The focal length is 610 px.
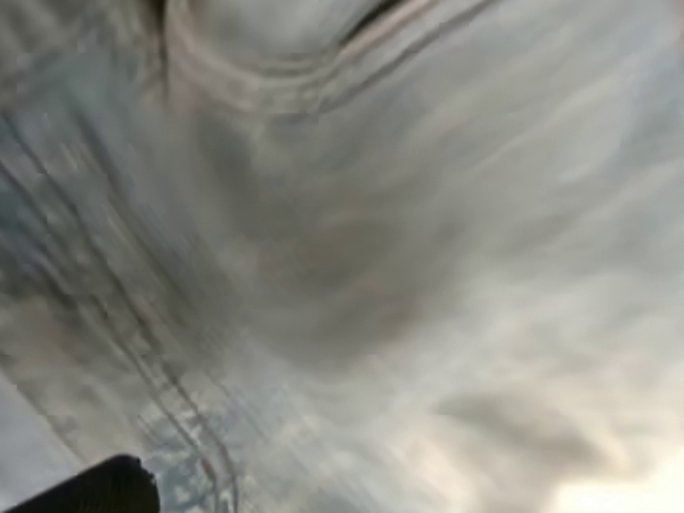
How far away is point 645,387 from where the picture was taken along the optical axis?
0.666 ft

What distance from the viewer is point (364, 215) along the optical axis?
169mm

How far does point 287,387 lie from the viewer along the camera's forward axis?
188 mm

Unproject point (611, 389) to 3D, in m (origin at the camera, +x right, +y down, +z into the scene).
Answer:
(0.094, 0.047, 0.202)

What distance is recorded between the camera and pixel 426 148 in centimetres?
16.3

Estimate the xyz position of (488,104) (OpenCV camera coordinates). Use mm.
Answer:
(39, -40, 159)

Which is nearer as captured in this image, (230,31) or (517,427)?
(230,31)

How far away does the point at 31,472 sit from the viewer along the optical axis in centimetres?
19.1

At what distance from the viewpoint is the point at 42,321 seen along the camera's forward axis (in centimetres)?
17.2

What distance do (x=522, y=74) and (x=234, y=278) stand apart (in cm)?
9.4

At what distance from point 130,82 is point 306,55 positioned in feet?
0.133

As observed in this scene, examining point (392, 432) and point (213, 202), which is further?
point (392, 432)

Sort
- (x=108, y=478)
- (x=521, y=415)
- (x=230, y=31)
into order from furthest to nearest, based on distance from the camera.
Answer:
(x=521, y=415), (x=230, y=31), (x=108, y=478)

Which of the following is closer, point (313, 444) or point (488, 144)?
point (488, 144)

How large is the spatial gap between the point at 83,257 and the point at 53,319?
2.0cm

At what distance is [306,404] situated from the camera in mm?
191

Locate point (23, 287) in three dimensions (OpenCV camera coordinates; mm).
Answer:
(-79, 8, 168)

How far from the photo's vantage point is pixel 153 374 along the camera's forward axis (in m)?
0.182

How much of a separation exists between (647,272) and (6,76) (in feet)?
0.591

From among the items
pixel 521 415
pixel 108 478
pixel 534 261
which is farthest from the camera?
pixel 521 415

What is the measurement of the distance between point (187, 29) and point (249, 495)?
140 mm

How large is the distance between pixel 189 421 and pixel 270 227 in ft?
0.217

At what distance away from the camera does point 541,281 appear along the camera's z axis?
18.2 centimetres
